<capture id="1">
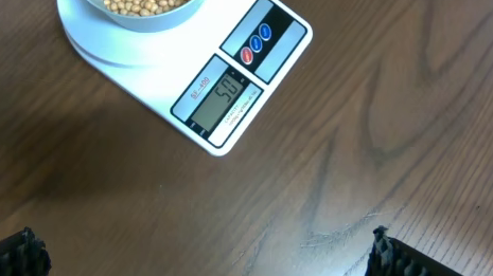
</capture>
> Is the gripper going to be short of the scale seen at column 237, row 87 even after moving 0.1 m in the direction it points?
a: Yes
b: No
a
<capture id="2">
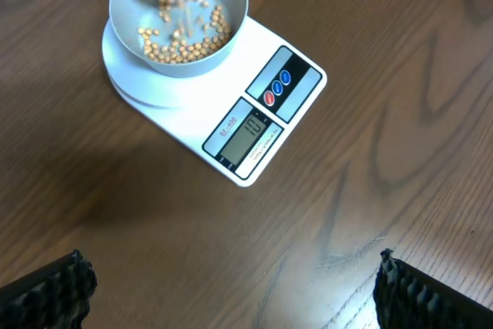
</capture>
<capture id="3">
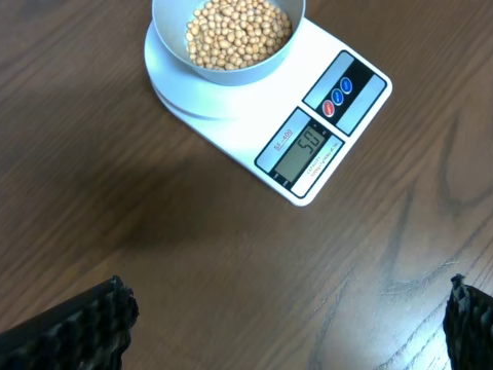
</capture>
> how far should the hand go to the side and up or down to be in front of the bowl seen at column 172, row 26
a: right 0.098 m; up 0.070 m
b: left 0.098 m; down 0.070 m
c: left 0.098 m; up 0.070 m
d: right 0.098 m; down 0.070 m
c
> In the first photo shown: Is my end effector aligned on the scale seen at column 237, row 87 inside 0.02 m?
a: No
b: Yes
a
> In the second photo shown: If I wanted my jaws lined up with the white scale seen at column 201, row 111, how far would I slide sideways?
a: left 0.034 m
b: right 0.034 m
a
